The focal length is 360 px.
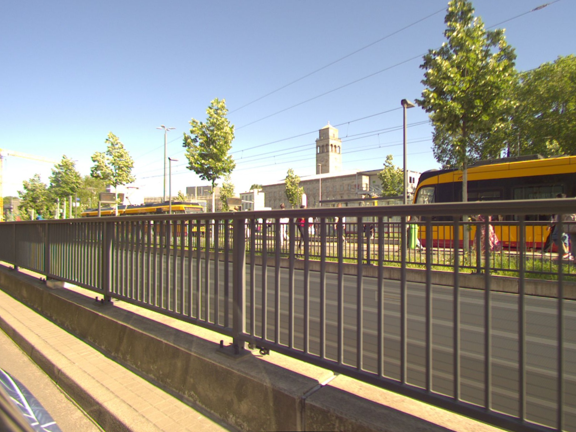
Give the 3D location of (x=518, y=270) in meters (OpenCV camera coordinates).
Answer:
(4.71, 1.09, 7.12)

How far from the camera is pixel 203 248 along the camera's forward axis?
1334 cm

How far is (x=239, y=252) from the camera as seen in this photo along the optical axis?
1188 cm

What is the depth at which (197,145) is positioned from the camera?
50.0ft

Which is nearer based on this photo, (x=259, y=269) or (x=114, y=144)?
(x=259, y=269)

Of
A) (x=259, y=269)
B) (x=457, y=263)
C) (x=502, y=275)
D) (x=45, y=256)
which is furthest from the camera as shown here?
(x=259, y=269)

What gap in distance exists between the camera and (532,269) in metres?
6.34

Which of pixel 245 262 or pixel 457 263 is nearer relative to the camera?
pixel 457 263

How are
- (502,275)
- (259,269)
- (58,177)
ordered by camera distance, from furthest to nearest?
(58,177), (259,269), (502,275)

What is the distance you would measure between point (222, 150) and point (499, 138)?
39.3 m

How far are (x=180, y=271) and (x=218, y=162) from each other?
14.3 ft

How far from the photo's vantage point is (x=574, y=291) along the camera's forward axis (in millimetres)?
5563

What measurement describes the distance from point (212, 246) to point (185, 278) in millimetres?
1480

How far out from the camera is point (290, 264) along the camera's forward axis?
993 centimetres

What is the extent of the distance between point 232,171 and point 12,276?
29.8 ft

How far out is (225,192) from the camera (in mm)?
40579

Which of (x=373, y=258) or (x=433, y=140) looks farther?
(x=433, y=140)

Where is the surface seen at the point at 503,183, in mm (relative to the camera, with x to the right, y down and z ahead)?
(7342, -1082, 11920)

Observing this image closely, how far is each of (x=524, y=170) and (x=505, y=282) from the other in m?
7.03

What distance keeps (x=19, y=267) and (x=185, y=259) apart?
648cm

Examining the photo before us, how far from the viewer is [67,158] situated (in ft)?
96.4

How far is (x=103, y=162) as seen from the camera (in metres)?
21.1

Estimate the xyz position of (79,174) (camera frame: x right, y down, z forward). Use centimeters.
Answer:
(-1669, -321, 2966)
